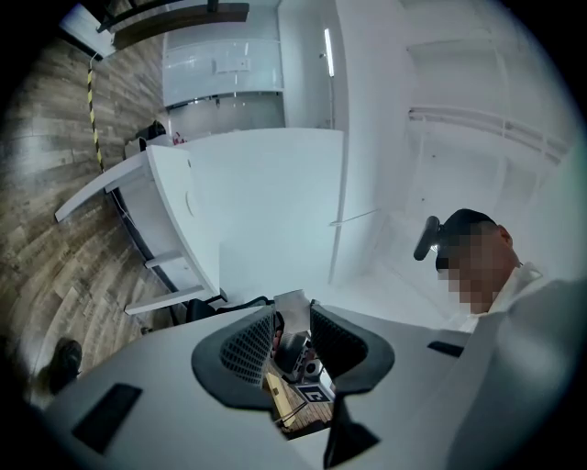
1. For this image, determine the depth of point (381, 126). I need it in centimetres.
119.1 cm
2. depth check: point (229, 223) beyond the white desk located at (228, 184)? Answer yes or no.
yes
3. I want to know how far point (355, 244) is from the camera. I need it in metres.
2.044 m
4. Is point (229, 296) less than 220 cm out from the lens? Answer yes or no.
yes
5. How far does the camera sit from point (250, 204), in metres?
1.153 m
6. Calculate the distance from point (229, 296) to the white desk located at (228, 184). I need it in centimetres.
139.0 cm
